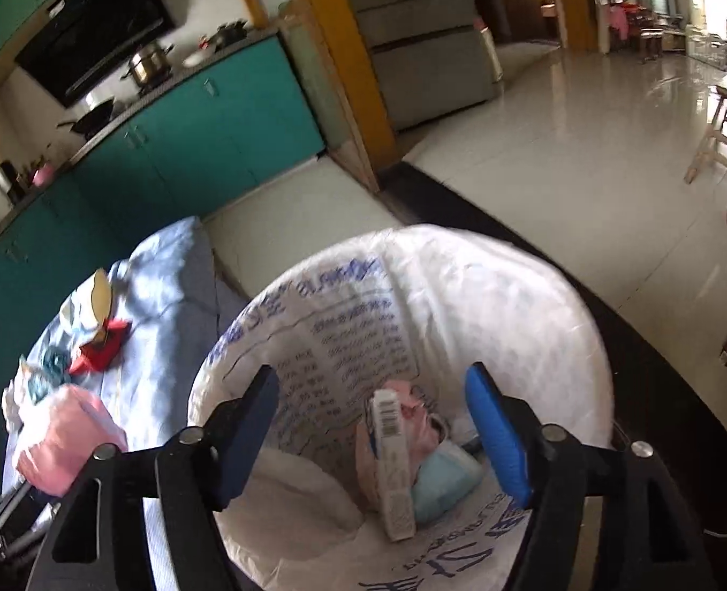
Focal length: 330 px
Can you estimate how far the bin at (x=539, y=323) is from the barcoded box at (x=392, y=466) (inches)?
6.5 in
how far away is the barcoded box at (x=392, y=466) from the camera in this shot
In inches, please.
9.9 in
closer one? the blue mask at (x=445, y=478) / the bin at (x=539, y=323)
the bin
